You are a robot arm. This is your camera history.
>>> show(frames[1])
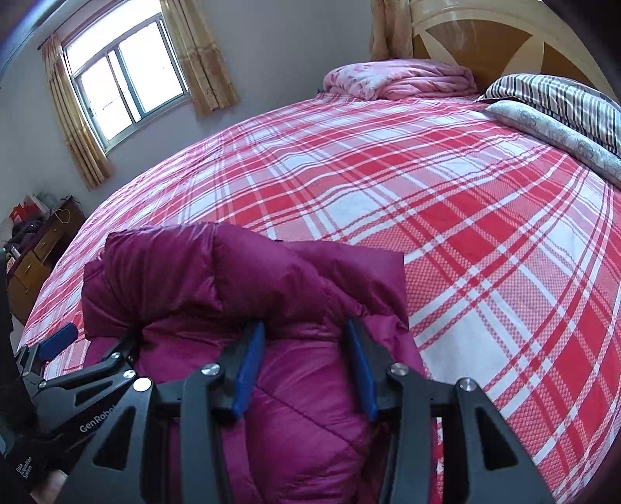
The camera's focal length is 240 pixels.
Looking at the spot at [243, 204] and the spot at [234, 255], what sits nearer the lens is the spot at [234, 255].
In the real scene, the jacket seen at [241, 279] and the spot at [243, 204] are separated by 8.2 in, point to point.
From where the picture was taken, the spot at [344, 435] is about 2.8 in away.
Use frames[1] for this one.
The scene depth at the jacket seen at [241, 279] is 4.2 in.
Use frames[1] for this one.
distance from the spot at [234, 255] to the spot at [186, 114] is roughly 83.4 in
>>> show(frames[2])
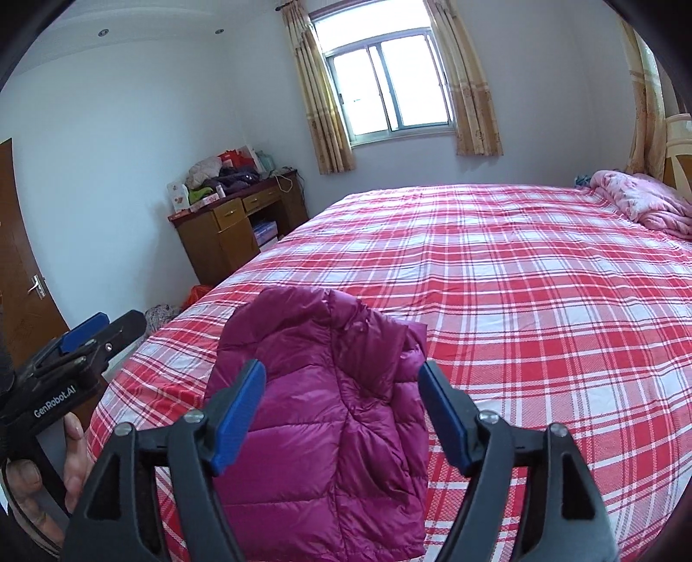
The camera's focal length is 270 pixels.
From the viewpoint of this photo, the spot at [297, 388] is 8.9 in away.
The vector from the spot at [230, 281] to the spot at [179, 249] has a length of 64.2 in.
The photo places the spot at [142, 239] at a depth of 65.3 in.
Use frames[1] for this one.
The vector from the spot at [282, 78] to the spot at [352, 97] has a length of 50.9 in.
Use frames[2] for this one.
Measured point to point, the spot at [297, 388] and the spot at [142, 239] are 85.1 in apart.
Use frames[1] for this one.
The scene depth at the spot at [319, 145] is 15.2 in.
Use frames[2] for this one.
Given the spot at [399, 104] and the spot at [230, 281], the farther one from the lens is the spot at [399, 104].
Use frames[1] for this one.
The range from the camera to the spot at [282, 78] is 59.7 in.
